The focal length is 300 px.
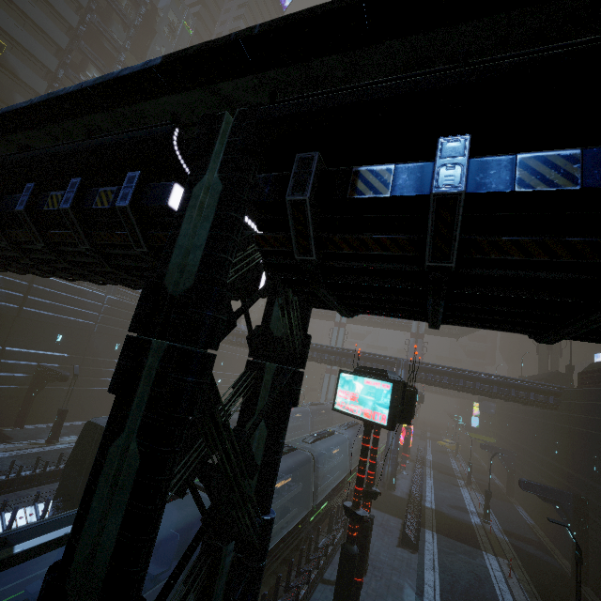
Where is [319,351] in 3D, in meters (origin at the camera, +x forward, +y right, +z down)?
(33.97, 2.18, 5.79)

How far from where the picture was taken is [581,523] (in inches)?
750

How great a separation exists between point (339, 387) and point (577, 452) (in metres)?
22.7

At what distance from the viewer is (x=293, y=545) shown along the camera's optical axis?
46.6 feet

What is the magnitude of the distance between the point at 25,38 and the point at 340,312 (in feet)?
147

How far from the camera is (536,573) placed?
18.6m

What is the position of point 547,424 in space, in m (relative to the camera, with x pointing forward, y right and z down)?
(27.05, 22.27, 11.20)

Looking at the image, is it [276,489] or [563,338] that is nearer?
[563,338]

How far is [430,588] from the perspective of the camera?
14.9 metres

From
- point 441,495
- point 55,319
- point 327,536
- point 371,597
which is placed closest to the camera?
point 371,597

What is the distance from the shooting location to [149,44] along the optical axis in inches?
1754

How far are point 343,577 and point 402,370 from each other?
74.0 feet

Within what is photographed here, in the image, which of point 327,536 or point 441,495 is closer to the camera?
point 327,536

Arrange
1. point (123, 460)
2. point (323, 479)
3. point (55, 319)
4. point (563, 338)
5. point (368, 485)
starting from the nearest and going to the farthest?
1. point (123, 460)
2. point (563, 338)
3. point (368, 485)
4. point (323, 479)
5. point (55, 319)

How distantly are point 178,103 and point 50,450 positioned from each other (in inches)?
1048

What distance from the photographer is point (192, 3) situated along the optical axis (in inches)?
2148

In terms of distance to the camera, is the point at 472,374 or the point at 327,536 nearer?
the point at 327,536

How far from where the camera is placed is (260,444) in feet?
16.9

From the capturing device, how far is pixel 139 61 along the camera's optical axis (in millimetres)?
42562

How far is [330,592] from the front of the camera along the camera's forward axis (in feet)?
43.2

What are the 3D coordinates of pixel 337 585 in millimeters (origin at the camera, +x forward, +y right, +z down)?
(9375, 1157, 8892)

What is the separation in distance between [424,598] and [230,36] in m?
21.0

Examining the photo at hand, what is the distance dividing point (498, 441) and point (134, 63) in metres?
75.2
